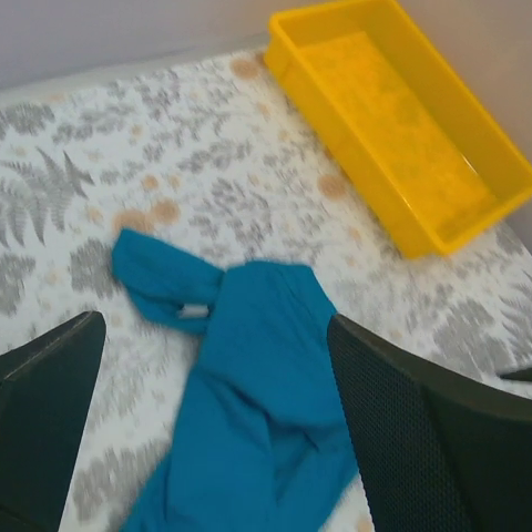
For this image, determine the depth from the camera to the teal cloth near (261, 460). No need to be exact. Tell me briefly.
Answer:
Approximately 38 centimeters.
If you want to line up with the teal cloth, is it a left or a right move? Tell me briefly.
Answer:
Right.
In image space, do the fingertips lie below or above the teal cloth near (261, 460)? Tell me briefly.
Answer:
In the image, the fingertips are above the teal cloth near (261, 460).
